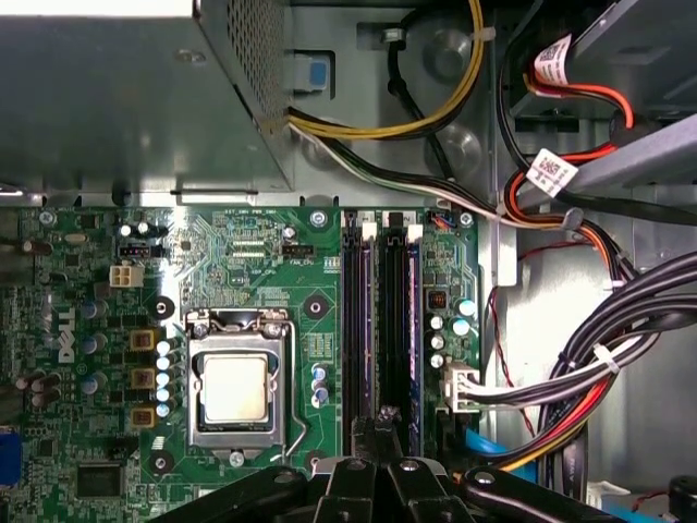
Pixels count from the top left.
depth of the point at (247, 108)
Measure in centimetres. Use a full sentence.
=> The range from the camera to the point at (247, 108) is 11.4 centimetres.
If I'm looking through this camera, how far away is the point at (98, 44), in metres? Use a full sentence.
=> Relative to the camera, the point at (98, 44) sits at a depth of 0.080 metres.
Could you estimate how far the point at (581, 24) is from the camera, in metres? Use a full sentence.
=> The distance between the lens and the point at (581, 24) is 0.152 metres.
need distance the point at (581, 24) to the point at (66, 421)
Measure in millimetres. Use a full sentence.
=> As the crow flies, the point at (581, 24) to the point at (66, 421) is 279 millimetres.
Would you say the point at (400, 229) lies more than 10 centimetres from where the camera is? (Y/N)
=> Y
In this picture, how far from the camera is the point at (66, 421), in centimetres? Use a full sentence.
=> Measured from the camera, the point at (66, 421) is 20.7 centimetres away.
